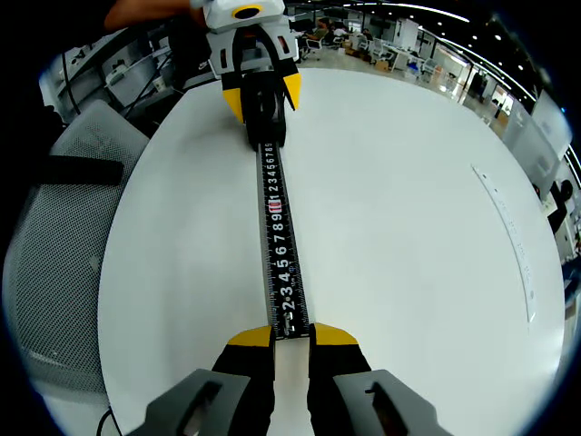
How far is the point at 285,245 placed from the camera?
14.3 cm

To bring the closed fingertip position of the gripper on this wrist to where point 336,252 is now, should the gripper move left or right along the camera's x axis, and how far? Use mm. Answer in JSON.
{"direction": "right", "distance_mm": 30}

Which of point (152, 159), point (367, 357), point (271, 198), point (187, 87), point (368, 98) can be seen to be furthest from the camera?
point (187, 87)

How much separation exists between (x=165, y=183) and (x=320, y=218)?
189 mm

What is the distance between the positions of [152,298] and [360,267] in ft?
0.603

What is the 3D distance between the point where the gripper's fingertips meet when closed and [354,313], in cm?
4.1

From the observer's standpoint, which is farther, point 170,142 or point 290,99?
point 170,142

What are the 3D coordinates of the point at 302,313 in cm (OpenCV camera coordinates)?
(0.6, 5.4, 11.8)

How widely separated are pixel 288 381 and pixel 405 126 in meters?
0.362

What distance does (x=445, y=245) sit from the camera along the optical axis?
5.95 inches

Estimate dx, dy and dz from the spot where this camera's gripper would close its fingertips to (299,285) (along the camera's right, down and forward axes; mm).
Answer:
(0, -24, 3)

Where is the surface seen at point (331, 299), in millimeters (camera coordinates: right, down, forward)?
(28, 51, 135)

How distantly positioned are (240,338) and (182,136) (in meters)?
0.298

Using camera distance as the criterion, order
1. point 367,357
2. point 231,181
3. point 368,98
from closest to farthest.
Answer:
1. point 367,357
2. point 231,181
3. point 368,98

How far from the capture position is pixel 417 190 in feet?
0.597

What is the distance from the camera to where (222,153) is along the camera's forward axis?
21.2cm

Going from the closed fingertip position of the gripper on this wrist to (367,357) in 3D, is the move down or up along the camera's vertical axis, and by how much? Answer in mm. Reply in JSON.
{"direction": "down", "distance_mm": 32}

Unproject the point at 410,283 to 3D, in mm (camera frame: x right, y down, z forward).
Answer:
(99, 45, 137)

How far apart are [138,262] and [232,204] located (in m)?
0.118

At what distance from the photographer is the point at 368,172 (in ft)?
0.630

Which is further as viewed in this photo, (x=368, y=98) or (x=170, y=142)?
(x=368, y=98)

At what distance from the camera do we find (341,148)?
0.210m

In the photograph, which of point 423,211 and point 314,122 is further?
point 314,122

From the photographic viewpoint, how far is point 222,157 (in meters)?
0.208

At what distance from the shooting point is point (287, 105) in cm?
26.2

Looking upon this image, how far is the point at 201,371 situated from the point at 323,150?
0.224 metres

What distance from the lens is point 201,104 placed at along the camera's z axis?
0.302 m
